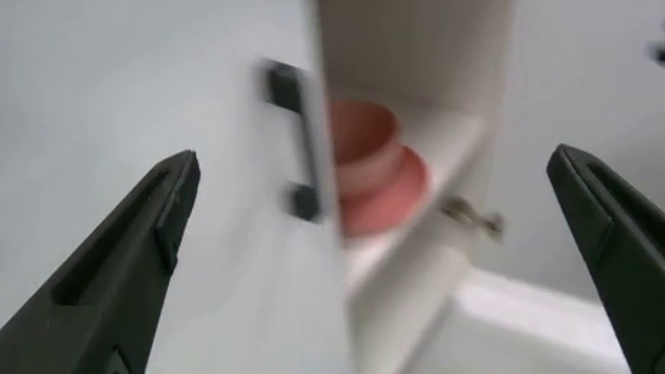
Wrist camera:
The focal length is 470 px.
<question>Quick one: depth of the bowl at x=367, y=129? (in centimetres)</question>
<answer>61.0 cm</answer>
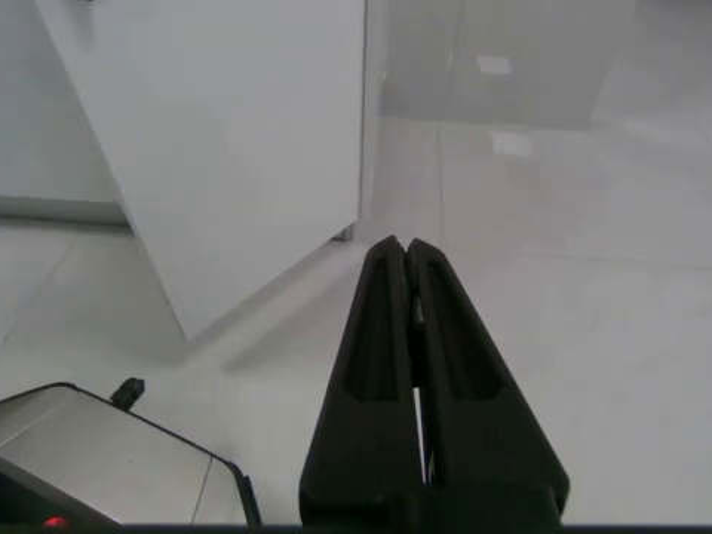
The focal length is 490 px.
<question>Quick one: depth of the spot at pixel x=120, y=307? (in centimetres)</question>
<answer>91.9 cm</answer>
